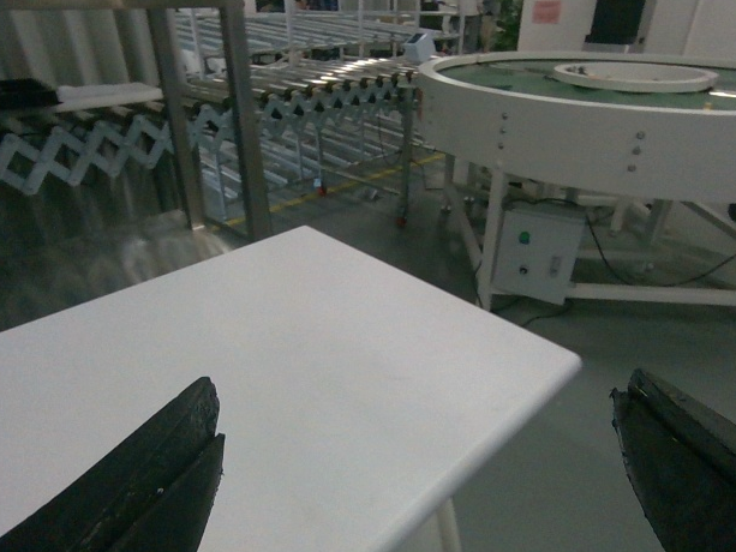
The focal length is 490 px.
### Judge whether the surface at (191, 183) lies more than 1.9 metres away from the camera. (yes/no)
No.

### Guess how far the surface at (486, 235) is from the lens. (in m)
1.67

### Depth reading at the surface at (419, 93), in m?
1.85

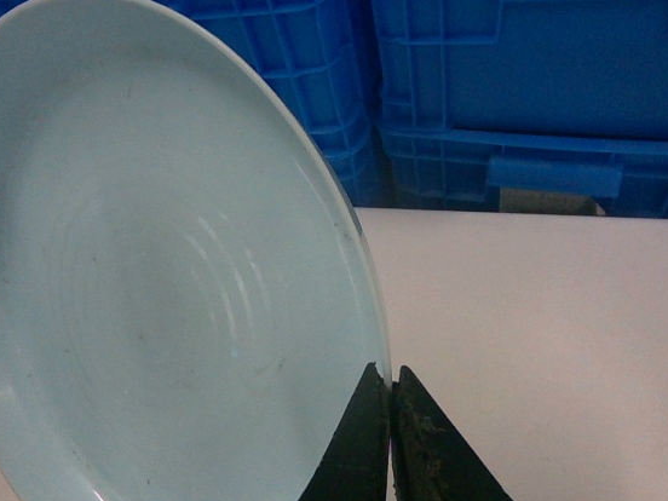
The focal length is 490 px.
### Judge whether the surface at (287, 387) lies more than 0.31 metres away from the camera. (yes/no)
No.

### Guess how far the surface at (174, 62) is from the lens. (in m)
0.12

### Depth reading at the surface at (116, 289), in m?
0.15

